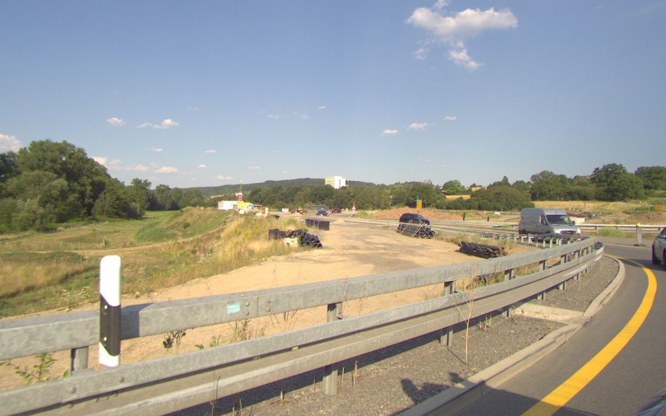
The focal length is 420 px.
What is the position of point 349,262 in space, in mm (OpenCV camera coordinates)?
(756, 2577, 20938)

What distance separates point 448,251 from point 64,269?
141 feet

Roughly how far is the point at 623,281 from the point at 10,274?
57974 mm

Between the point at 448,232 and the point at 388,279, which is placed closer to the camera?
the point at 388,279

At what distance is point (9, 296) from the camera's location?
124 feet

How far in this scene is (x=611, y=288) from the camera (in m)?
8.83

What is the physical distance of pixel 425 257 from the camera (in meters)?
25.8

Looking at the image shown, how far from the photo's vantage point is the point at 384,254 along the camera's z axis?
27388 millimetres

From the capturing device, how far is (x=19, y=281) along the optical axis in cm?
4291

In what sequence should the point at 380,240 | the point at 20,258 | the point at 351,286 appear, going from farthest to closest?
the point at 20,258
the point at 380,240
the point at 351,286

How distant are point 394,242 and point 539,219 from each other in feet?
37.2

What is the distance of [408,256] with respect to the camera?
85.3 ft

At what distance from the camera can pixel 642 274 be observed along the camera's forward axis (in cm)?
1237

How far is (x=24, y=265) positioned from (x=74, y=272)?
9.81 metres

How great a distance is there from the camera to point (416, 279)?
15.1 metres

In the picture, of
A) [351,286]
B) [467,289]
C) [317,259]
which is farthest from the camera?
[317,259]

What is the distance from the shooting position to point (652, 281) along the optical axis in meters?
10.9

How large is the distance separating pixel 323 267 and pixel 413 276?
4113 mm

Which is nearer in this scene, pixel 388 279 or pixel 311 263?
pixel 388 279

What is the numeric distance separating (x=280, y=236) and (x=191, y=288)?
22567 mm

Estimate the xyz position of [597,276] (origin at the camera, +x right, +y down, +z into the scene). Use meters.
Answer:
(6.60, 1.66, 11.22)

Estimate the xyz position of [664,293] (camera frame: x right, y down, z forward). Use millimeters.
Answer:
(6603, 1658, 9034)

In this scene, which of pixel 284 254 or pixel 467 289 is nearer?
pixel 467 289
